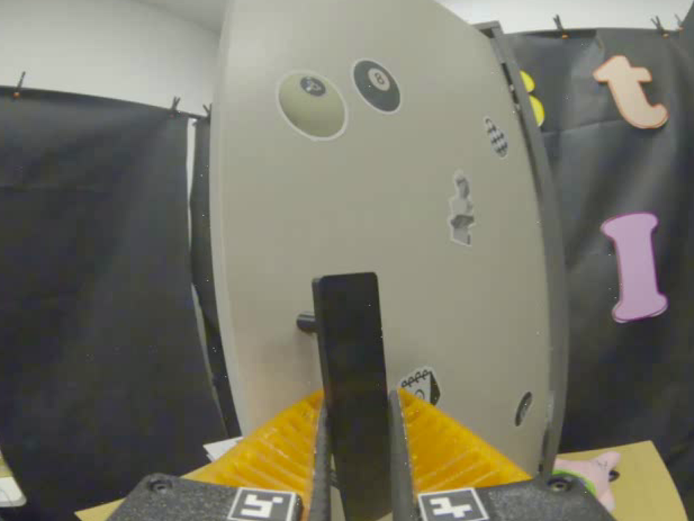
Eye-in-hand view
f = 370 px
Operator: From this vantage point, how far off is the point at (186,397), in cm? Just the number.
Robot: 109.6
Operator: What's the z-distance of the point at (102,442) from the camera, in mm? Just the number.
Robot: 825
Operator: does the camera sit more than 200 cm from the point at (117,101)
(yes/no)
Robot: no
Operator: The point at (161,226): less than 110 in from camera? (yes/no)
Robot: yes
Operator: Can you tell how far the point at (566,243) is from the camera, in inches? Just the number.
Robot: 29.4
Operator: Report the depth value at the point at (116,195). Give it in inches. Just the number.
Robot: 40.6
